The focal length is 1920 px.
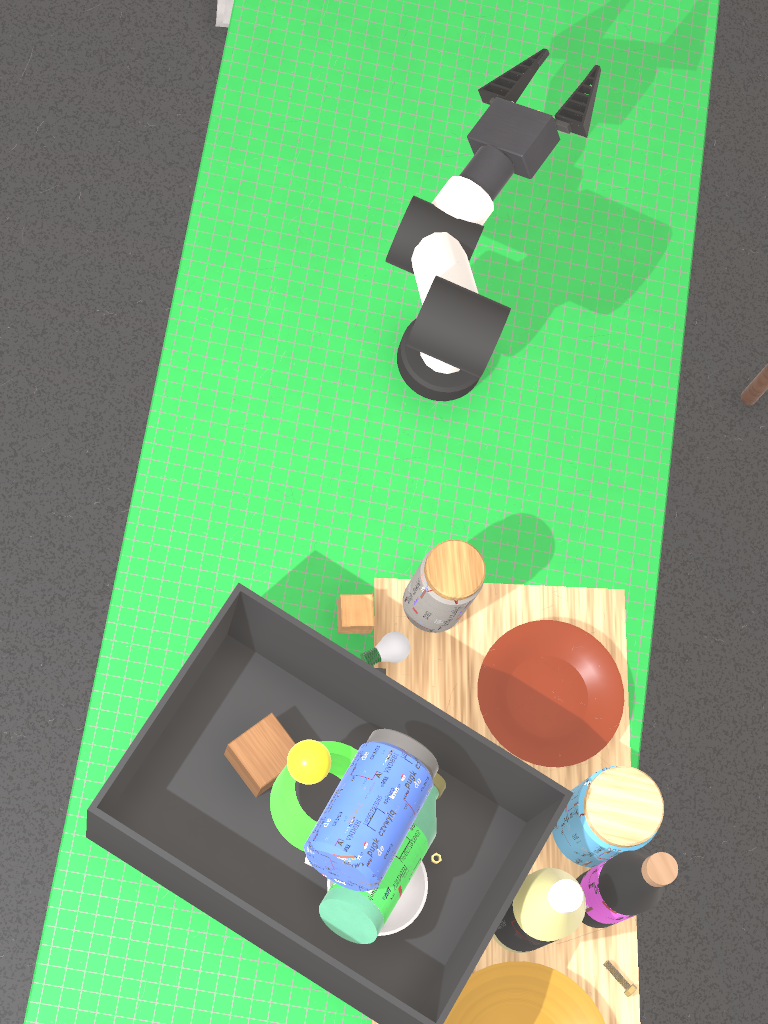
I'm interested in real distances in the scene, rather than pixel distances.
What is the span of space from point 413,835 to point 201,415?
521 mm

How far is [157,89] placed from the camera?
3250mm

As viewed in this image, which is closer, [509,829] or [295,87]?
[509,829]

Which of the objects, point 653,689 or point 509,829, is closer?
point 509,829

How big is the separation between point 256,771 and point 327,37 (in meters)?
0.89

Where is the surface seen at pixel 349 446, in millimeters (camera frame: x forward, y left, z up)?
(2095, 38, 72)

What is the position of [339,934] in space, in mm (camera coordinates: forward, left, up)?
(1849, 43, -407)

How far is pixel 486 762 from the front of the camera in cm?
188.6

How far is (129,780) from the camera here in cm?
192.9

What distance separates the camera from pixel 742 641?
10.173 ft

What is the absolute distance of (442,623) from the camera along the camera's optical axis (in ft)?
6.56

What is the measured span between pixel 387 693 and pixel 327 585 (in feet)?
0.68

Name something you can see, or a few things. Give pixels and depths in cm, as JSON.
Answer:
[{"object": "bolt", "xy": [620, 979], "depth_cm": 194.9}, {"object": "block", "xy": [260, 754], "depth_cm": 191.5}]

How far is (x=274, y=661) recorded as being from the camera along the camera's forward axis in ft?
6.54

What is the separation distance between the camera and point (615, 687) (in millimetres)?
2035

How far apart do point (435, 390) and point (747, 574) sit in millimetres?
1196

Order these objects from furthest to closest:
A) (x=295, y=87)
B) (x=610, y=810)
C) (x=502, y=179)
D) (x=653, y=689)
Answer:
1. (x=653, y=689)
2. (x=295, y=87)
3. (x=502, y=179)
4. (x=610, y=810)

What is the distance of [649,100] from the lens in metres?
2.29
